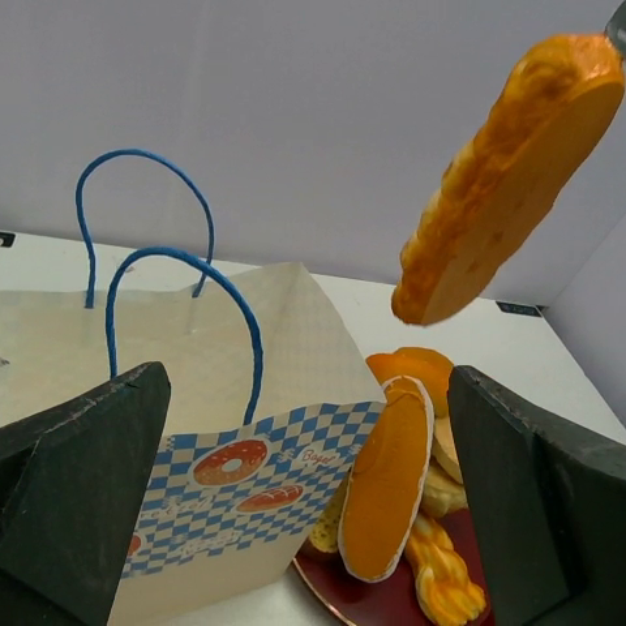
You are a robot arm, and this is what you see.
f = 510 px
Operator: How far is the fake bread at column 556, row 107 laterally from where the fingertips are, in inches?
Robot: Roughly 5.0 inches to the right.
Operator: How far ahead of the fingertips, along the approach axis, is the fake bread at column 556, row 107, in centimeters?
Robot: Close to 17.6 centimeters.
